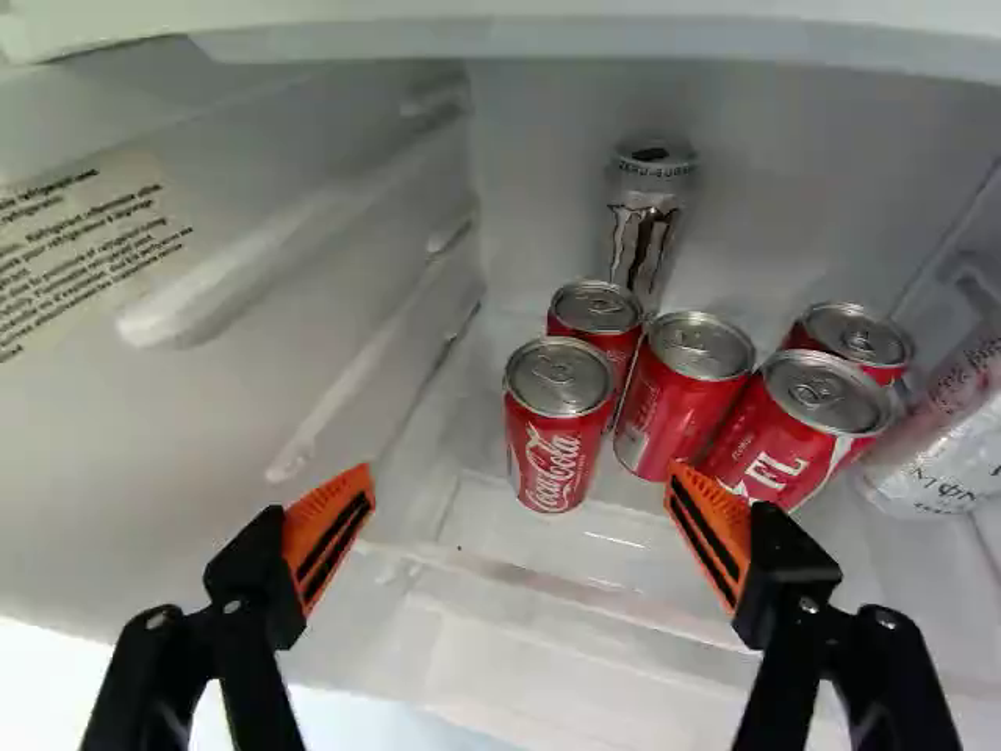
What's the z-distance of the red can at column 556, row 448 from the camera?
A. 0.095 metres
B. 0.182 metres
B.
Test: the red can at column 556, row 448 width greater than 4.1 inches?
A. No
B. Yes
A.
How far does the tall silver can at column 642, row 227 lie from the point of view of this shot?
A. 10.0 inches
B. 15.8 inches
A.
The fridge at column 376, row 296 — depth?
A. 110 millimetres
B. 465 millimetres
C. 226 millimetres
C.
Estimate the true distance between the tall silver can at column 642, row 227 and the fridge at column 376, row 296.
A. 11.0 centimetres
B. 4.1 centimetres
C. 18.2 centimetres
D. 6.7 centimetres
C.
